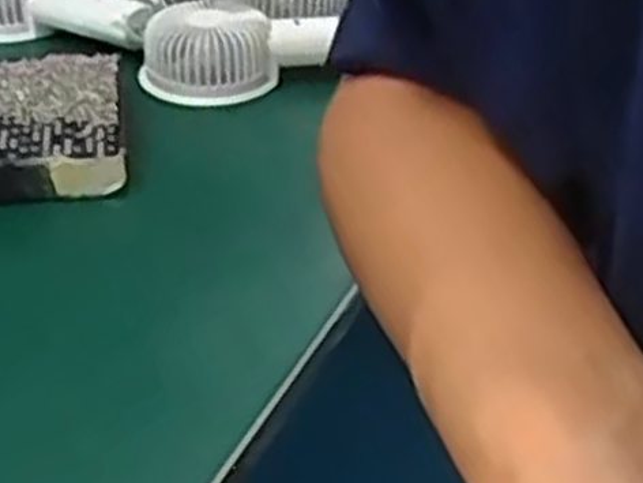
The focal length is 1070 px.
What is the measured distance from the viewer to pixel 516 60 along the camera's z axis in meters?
0.310

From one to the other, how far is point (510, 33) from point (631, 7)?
0.149ft

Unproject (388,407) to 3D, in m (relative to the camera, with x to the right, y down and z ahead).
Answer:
(0.031, 0.076, 0.490)

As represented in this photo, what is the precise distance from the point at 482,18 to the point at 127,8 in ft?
1.438

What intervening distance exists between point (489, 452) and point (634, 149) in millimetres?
99

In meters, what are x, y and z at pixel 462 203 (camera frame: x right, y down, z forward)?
(0.041, -0.011, 0.318)

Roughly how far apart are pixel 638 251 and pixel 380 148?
10.3 centimetres

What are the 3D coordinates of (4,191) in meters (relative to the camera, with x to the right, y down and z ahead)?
(-0.167, -0.026, 0.556)

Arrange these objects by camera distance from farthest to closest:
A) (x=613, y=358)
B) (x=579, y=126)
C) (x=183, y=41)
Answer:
1. (x=183, y=41)
2. (x=579, y=126)
3. (x=613, y=358)

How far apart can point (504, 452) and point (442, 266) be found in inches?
3.70

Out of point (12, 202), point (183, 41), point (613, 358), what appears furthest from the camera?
point (183, 41)

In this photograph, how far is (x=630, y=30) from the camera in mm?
271

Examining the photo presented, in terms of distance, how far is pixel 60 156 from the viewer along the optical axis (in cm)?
56.4

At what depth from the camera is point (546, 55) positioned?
29.8 centimetres

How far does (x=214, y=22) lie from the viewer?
662 mm

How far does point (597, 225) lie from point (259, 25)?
1.327 feet

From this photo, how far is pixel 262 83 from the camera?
26.43 inches

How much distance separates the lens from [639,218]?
0.286 meters

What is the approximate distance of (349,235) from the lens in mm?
358

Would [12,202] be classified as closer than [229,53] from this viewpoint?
Yes

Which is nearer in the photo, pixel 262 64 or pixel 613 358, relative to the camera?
pixel 613 358

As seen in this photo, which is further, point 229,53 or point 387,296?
point 229,53

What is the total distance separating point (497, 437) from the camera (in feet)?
0.748
